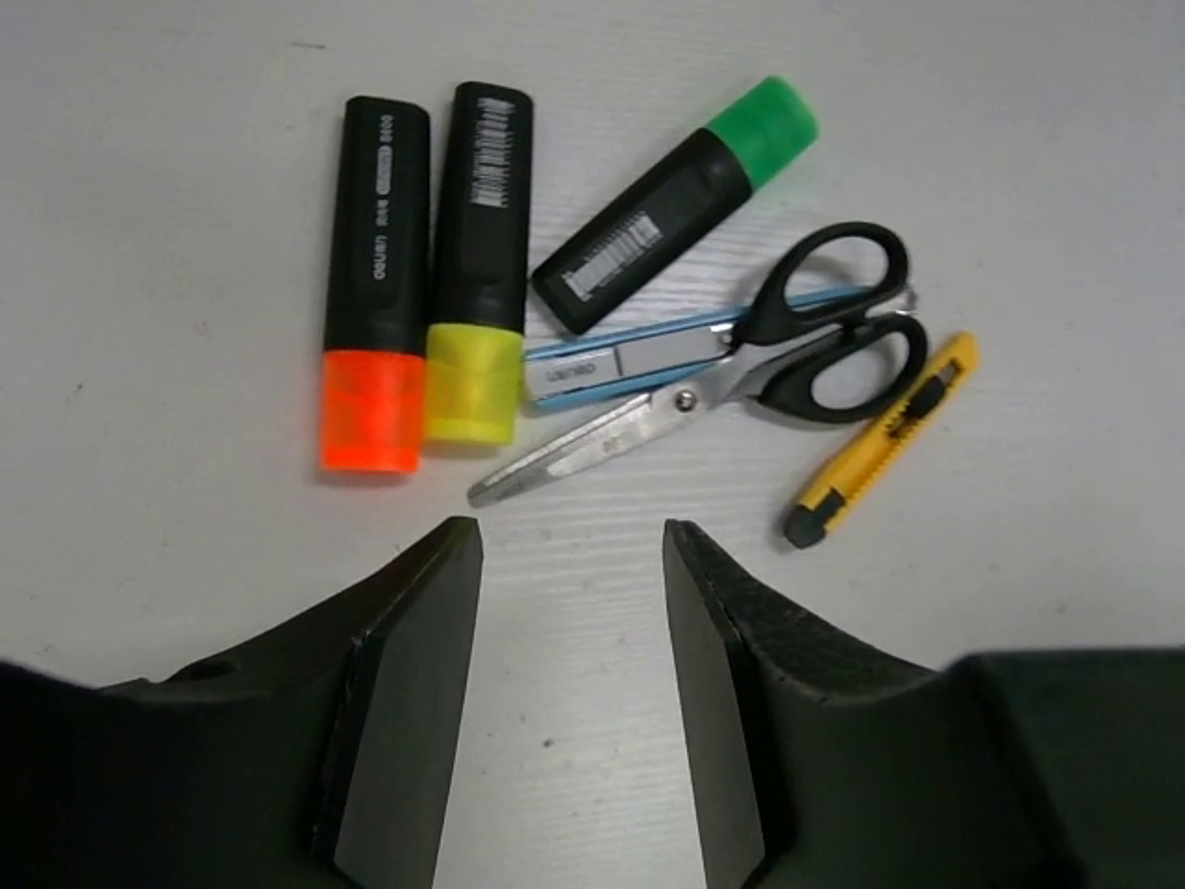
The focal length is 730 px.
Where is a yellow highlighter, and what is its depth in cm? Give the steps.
Position in the image: (478, 269)
Edge pixels: (470, 448), (487, 83)
Span in the image = √((487 - 470)² + (448 - 83)²) = 365 px
Physical span ≈ 10.6 cm
Depth = focal length × physical span / span in the image = 730 × 10.6 / 365 = 21.2 cm
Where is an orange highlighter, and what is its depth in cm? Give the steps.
Position in the image: (376, 289)
Edge pixels: (369, 472), (382, 99)
Span in the image = √((382 - 369)² + (472 - 99)²) = 373 px
Physical span ≈ 10.4 cm
Depth = focal length × physical span / span in the image = 730 × 10.4 / 373 = 20.4 cm
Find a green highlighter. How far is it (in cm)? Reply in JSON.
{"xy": [676, 204], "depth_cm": 21.8}
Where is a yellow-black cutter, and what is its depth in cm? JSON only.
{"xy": [882, 439], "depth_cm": 24.4}
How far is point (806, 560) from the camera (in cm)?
24.1
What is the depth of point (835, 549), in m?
0.244
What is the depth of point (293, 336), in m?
0.203
